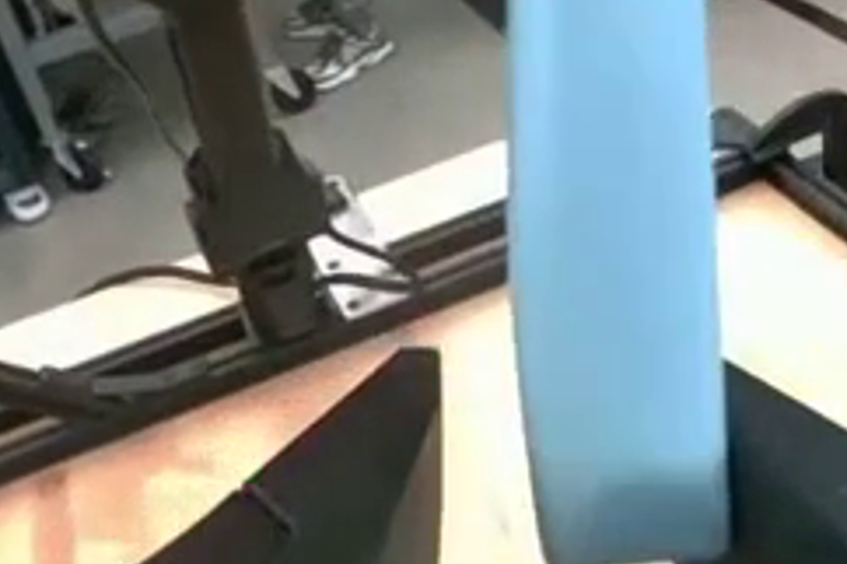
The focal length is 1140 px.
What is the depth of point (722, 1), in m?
3.118
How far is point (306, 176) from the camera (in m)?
0.737
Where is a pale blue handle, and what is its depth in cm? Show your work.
Location: (614, 201)
Endpoints: (512, 66), (705, 57)
Span in the image = √((705 − 512)² + (66 − 57)²) = 193 px
True span ≈ 1.4 cm
Distance from the camera = focal length × true span / span in the image = 1140 × 1.4 / 193 = 8.3 cm
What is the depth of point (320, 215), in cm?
75.9
